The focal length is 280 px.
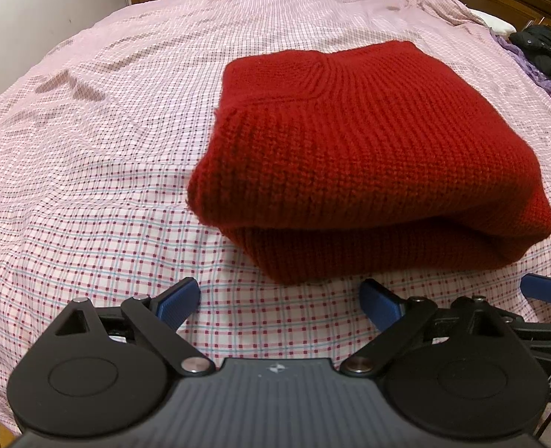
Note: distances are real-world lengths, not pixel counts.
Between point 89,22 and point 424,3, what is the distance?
2.764 metres

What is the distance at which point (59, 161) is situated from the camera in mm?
236

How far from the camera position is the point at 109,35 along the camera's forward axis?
0.565 meters

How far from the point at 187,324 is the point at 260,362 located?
8.8 cm

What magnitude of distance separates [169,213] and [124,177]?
6.8cm

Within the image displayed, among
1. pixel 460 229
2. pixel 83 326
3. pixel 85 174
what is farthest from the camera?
pixel 85 174

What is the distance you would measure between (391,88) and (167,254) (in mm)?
168

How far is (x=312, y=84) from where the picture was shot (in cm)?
14.3

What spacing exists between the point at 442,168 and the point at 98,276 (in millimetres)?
197

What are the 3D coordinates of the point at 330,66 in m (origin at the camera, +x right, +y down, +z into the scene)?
(0.038, -0.108, 0.168)

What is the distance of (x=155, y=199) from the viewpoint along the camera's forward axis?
0.643 ft

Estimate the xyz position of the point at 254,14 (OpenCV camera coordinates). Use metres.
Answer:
(-0.054, -0.530, 0.558)

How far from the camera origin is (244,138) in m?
0.097

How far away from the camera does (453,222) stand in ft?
0.410

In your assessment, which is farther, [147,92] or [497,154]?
[147,92]

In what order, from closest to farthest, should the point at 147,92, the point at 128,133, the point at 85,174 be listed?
the point at 85,174 < the point at 128,133 < the point at 147,92

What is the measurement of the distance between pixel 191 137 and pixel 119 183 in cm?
8.1

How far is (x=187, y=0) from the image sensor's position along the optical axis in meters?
0.815

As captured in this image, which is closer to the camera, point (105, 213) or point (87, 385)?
point (87, 385)

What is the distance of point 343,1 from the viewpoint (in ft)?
2.584

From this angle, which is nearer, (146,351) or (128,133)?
(146,351)

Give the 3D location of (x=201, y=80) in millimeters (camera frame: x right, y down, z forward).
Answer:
(-96, -185, 319)

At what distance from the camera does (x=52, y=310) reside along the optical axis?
0.133 metres
